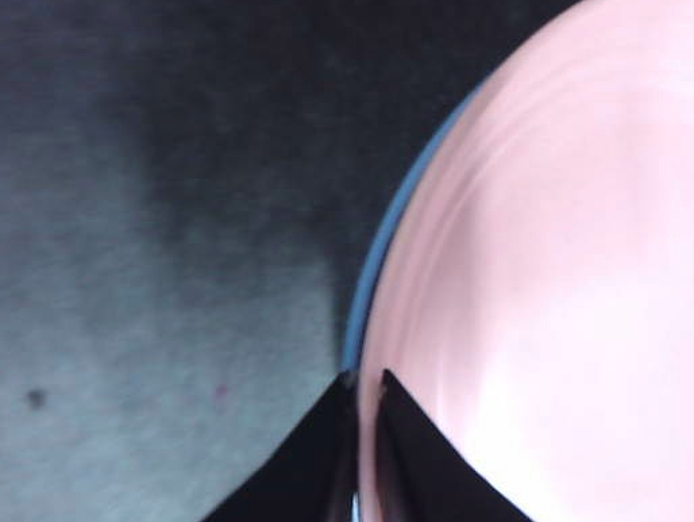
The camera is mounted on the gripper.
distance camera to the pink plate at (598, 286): 17.1cm.
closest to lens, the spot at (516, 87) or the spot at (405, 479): The spot at (405, 479).
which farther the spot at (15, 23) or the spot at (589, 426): The spot at (589, 426).
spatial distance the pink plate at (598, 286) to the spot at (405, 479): 10.9cm.
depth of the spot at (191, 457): 16.3cm.
